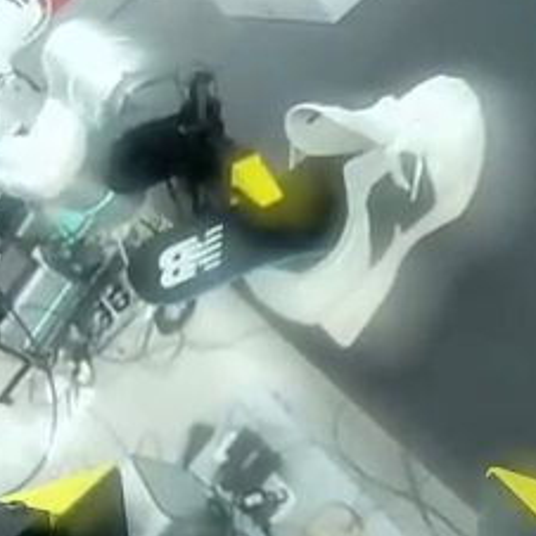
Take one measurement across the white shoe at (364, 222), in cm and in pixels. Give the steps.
Real size: about 21.9 cm
Edge pixels: (336, 341), (394, 98)
Size in pixels = sqrt((394 - 336)^2 + (341 - 98)^2) = 250 px
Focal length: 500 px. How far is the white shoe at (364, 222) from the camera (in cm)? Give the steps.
Depth = focal length * real size / size in pixels = 500 * 21.9 / 250 = 43.8 cm
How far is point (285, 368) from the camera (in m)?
1.416
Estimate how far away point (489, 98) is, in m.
0.474
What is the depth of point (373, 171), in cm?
38.1
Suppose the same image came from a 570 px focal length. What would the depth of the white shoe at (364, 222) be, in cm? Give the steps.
Depth = focal length * real size / size in pixels = 570 * 21.9 / 250 = 49.9 cm
